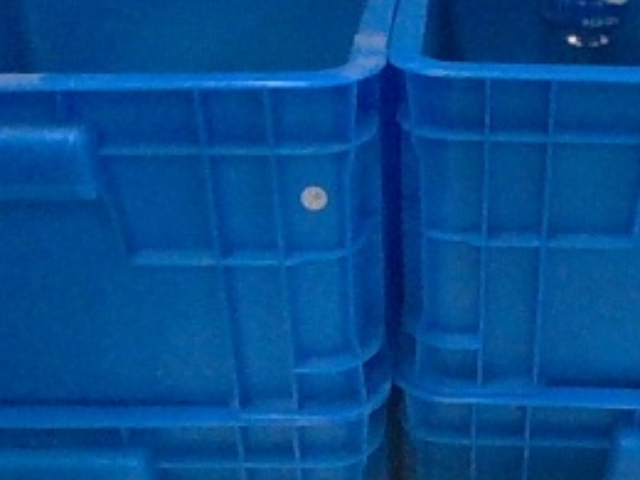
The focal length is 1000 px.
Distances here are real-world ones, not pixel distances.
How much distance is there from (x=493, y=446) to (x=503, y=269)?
3.80 inches

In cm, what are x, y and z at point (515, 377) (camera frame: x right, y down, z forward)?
(9.1, 6.4, 45.3)

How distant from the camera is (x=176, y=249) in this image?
415mm

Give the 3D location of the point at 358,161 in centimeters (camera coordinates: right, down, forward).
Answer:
(1.6, -3.1, 40.1)

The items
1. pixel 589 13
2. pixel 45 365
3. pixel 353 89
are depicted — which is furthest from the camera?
pixel 589 13

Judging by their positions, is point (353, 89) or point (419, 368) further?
point (419, 368)

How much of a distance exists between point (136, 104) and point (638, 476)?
279 mm

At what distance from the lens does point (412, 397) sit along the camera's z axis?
46.5 centimetres

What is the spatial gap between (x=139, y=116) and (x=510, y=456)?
0.770 feet

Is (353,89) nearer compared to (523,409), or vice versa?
(353,89)

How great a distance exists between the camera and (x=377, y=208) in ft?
1.424

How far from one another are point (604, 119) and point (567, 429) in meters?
0.156

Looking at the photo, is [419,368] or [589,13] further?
[589,13]

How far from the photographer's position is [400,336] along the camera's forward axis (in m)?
0.479

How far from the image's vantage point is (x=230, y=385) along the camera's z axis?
445 millimetres

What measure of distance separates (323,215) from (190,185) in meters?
0.053

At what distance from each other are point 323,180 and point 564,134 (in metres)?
0.098

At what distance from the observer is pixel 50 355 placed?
0.448 metres

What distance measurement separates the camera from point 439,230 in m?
0.426

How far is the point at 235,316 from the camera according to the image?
16.79 inches

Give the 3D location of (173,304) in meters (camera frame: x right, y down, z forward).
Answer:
(-0.060, 0.027, 0.428)

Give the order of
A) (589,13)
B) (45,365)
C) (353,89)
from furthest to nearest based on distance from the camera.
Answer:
(589,13), (45,365), (353,89)

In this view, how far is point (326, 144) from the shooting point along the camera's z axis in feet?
1.273
